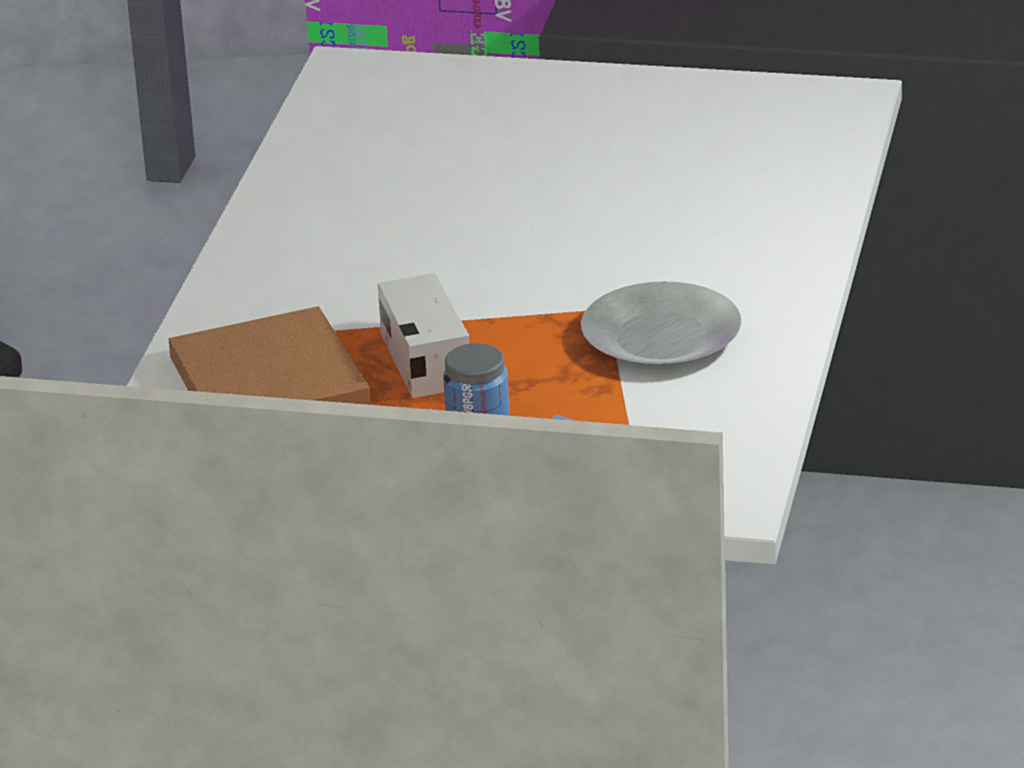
Question: Distance from camera: which is greater, point (511, 35) or the box seen at (419, 330)?
[1] the box seen at (419, 330)
[2] point (511, 35)
Answer: 2

Question: Let me know whether point (354, 372) is farther from the camera than 8 m.
[1] Yes
[2] No
Answer: 2

Question: Please tell me the depth of the plate seen at (661, 322) as seen from the camera.
[1] 4.20 m
[2] 8.33 m
[3] 5.91 m
[4] 11.73 m
Answer: 1

Question: Along the viewing direction, how far away is the jar seen at (476, 380)?
[1] 3.95 m
[2] 2.02 m
Answer: 1

Question: What's the camera's distance to point (177, 309)?
[1] 4.27 m
[2] 2.32 m
Answer: 1

